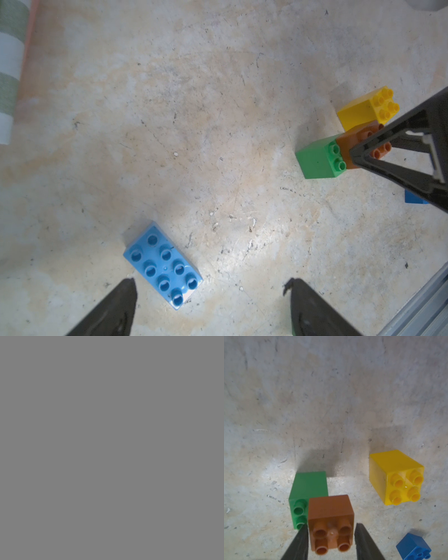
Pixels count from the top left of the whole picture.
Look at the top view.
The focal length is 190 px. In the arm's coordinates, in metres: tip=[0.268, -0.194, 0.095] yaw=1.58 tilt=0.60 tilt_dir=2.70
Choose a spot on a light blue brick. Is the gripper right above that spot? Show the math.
Light blue brick: pixel (163, 267)
Going straight down, the gripper lands at: (180, 240)
Gap right in the image: about -0.016 m
Gap up in the image: about -0.015 m
Image right, in the arm's axes = (cos(yaw), sin(yaw)) = (cos(1.58), sin(1.58)) = (-0.009, 1.000)
Image up, in the arm's axes = (-sin(yaw), cos(yaw)) = (-1.000, -0.009)
Move = gap right * image right + gap up * image up = -0.016 * (-0.009, 1.000) + (-0.015) * (-1.000, -0.009) = (0.015, -0.016) m
New position = tip + move = (0.268, -0.194) + (0.015, -0.016) = (0.283, -0.210) m
Distance to move = sqrt(0.015^2 + (-0.016)^2) = 0.022 m
Lined up (within 0.02 m)? 0.022 >= 0.02, so no
